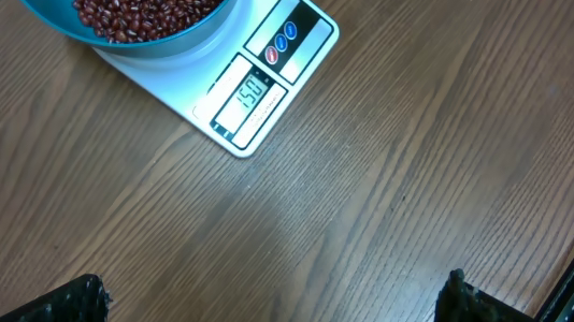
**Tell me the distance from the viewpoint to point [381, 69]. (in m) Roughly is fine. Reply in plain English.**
0.34 m.

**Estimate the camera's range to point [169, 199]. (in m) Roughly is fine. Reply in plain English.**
0.31 m.

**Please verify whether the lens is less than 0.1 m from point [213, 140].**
no

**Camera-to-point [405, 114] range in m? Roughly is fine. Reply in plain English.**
It's about 0.34 m away.

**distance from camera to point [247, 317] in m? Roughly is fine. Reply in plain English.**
The camera is 0.30 m from point [247, 317].

